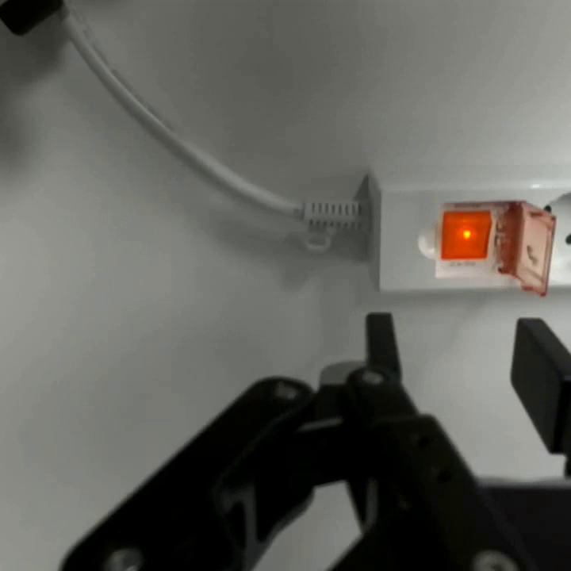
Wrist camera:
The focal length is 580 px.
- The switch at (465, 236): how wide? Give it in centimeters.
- About 2.2 cm.
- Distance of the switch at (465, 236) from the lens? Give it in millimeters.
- About 257 mm.
